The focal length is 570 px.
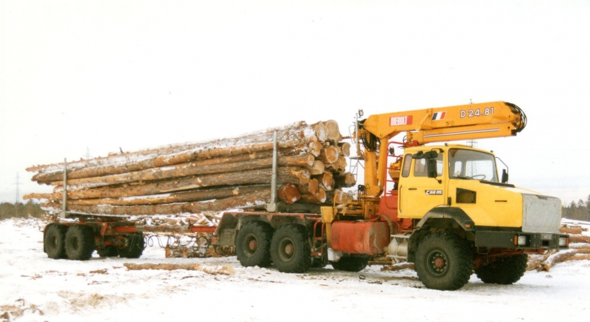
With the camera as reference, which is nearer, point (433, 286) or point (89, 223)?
point (433, 286)

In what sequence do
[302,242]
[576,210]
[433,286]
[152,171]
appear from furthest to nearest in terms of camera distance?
1. [576,210]
2. [152,171]
3. [302,242]
4. [433,286]

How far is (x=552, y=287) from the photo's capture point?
448 inches

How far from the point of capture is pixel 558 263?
15078 millimetres

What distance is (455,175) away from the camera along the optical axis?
11102mm

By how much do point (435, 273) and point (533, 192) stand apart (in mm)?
2475

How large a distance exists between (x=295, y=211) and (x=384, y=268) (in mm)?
2745

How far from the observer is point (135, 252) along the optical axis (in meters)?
18.9

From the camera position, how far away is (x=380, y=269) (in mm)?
15453

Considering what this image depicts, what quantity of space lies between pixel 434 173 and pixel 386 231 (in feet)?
6.40

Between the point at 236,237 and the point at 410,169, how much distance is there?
17.5ft

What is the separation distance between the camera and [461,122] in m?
12.0

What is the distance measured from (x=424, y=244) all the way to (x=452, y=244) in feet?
1.99

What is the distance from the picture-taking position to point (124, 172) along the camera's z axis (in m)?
18.3

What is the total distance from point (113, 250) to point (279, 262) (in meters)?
8.11

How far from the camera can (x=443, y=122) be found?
40.2 feet

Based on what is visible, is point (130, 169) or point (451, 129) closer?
point (451, 129)

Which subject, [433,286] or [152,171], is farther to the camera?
[152,171]

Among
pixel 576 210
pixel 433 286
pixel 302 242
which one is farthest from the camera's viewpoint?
pixel 576 210

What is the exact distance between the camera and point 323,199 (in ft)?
47.4

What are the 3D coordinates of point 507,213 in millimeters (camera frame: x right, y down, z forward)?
(3818, 952, 10234)

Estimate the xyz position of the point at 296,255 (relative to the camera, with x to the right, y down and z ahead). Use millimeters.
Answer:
(30, 2231, 13422)

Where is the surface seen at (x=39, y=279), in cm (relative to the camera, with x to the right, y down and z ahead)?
(-479, 223, 1069)
